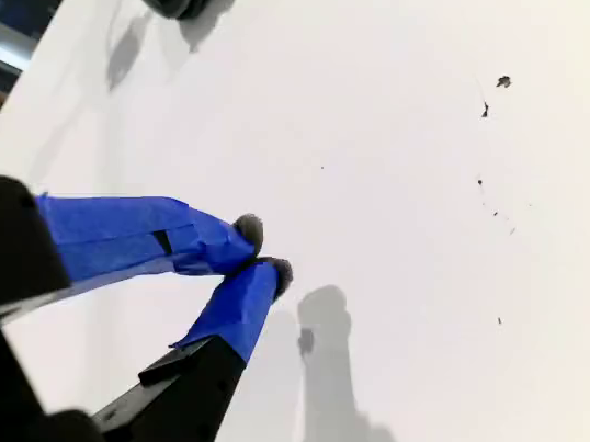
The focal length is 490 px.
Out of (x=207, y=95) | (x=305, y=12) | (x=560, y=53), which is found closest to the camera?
(x=560, y=53)

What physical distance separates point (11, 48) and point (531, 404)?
8.174 feet

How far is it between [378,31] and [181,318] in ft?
0.456

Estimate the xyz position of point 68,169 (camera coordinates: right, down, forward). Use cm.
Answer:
(-18.0, -4.1, 40.1)

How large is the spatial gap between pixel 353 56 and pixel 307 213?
0.195 ft

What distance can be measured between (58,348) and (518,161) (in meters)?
0.273

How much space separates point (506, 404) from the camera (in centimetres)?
11.0

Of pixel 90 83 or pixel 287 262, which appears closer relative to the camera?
pixel 287 262

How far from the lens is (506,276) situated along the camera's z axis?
0.118 meters

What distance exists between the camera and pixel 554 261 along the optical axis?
0.111m

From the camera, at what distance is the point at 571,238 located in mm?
109

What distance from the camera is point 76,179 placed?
15.06 inches

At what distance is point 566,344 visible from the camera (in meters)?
0.105

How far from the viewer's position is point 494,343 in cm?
11.6

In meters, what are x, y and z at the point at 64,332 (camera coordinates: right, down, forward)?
(-0.135, 0.065, 0.294)

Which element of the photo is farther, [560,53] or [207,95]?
[207,95]

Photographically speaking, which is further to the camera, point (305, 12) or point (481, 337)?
point (305, 12)

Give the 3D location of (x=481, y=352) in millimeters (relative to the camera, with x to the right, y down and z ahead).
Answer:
(44, 31, 117)

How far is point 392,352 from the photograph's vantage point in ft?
0.441

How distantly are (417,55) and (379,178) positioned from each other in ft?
0.135

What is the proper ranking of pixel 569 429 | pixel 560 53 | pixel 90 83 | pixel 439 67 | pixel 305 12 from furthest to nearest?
1. pixel 90 83
2. pixel 305 12
3. pixel 439 67
4. pixel 560 53
5. pixel 569 429

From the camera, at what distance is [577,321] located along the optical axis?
0.104 meters
